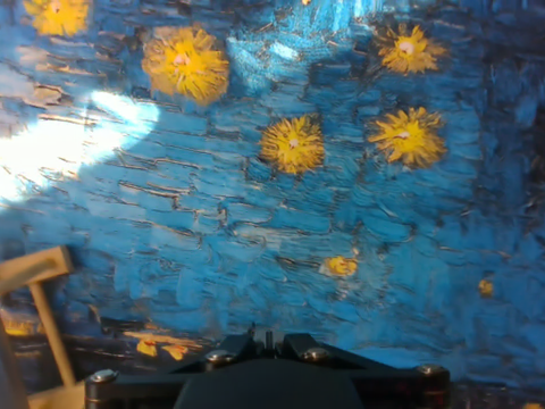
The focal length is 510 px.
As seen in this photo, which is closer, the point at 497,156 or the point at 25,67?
the point at 25,67

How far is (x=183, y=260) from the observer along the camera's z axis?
1.373 ft

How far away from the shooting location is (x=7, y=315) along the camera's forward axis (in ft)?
1.373

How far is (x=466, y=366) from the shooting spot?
441mm

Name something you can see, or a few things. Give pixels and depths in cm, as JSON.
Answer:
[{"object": "rack peg", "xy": [42, 312], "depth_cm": 41.4}]

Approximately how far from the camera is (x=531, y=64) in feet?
1.367

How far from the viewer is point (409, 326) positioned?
435 mm

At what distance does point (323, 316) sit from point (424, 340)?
0.293ft

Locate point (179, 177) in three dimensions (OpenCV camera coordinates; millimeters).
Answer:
(-74, -21, 411)

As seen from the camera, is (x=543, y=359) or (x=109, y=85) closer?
(x=109, y=85)

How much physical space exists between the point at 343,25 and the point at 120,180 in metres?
0.215

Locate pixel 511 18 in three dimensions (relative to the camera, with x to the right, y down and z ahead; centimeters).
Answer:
(19.3, -15.0, 41.2)

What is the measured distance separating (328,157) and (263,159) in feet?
0.173

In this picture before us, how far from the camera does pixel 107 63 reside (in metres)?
0.399

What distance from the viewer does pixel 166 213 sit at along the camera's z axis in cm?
41.4

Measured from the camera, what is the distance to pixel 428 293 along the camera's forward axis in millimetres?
432

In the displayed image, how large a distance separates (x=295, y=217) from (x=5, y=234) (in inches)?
9.09

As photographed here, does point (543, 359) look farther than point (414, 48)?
Yes
